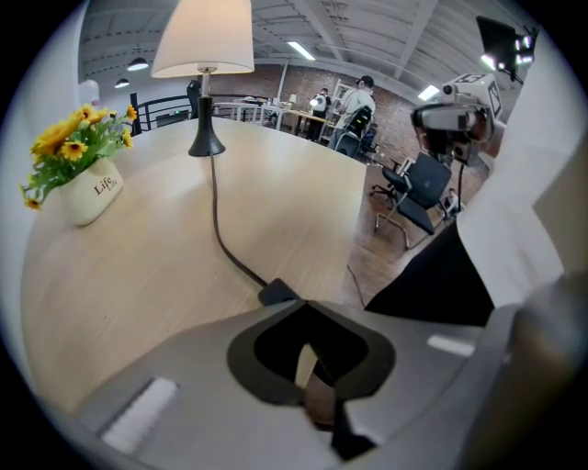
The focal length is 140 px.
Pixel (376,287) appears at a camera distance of 103.6 centimetres.
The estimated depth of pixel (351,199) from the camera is 27.4 centimetres.
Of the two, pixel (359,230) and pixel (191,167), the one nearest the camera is pixel (191,167).
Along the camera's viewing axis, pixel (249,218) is 17.9 centimetres out.
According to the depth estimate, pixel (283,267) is 14.3 centimetres from the camera.
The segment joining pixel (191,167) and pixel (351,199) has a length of 34.6 centimetres.
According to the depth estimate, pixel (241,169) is 26.3 centimetres from the camera.
